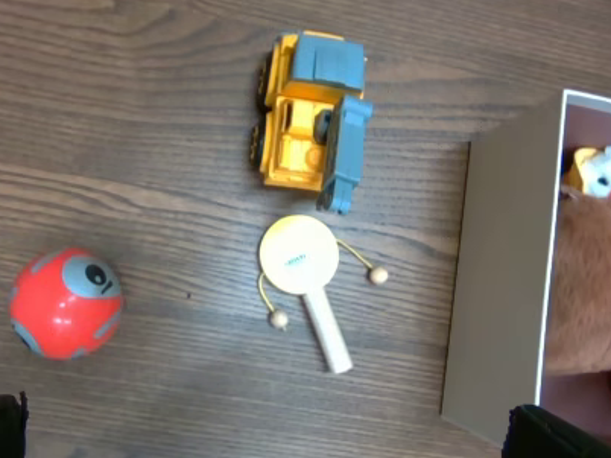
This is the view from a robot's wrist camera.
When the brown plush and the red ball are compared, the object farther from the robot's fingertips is the brown plush.
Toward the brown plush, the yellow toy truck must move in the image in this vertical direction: down.
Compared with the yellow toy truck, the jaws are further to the left in the image.
